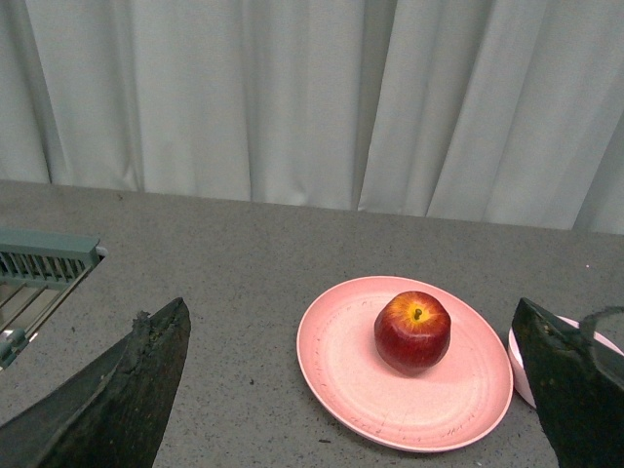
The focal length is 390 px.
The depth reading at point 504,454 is 36 centimetres.
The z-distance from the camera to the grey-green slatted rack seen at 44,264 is 62 centimetres.
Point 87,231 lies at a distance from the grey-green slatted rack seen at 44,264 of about 8 centimetres.
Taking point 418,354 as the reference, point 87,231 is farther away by 26 centimetres.
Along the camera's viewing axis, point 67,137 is 70 centimetres out.
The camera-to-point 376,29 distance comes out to 58 centimetres.
